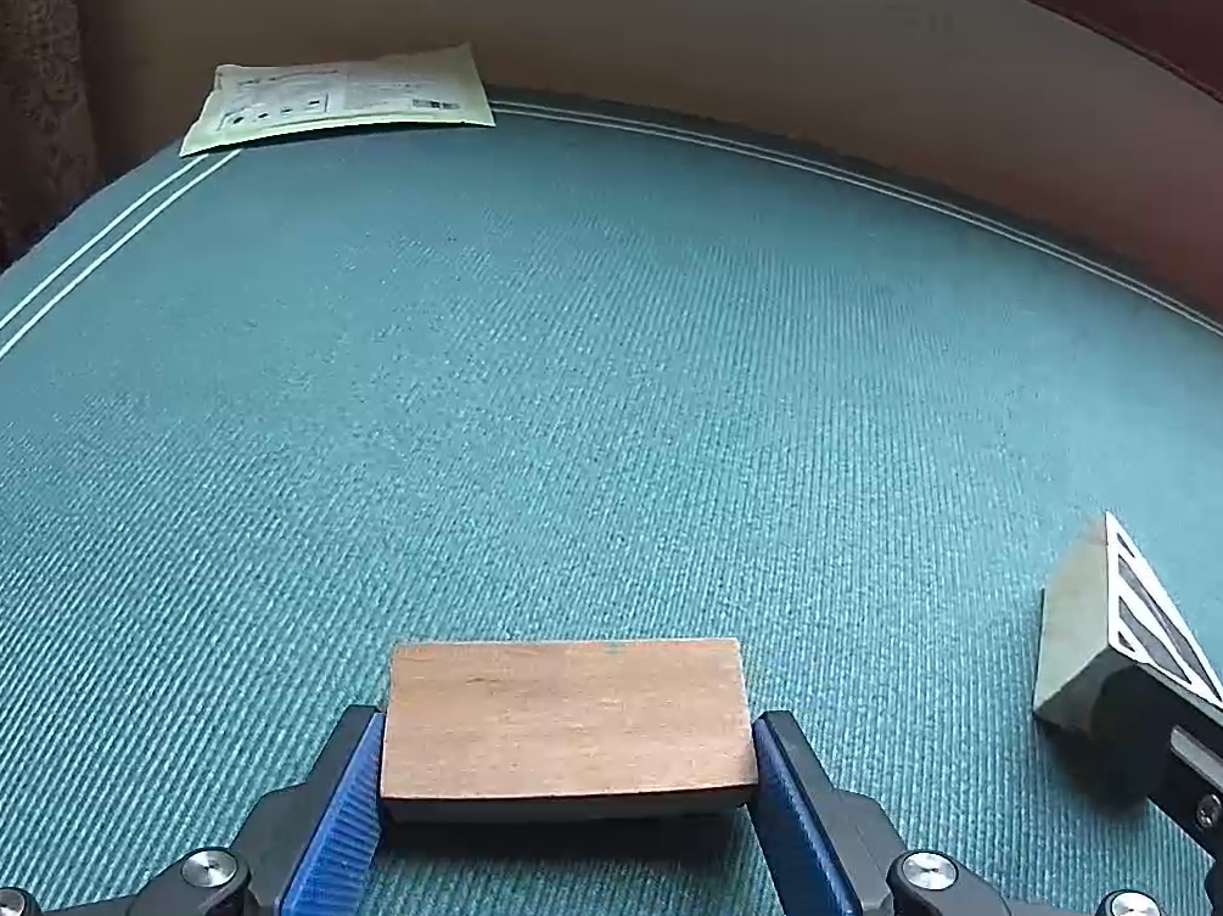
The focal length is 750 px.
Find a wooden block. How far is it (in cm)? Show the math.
Pixel: (566, 731)
Edges: (385, 732), (750, 728)
Size in pixels = sqrt((750 - 385)^2 + (732 - 728)^2) = 365 px
Real size: about 5.8 cm
Distance = focal length * real size / size in pixels = 750 * 5.8 / 365 = 11.9 cm
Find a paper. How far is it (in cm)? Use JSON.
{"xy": [411, 89], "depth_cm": 31.9}
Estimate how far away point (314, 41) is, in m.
0.372
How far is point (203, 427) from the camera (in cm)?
17.1
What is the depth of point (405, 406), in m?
0.181
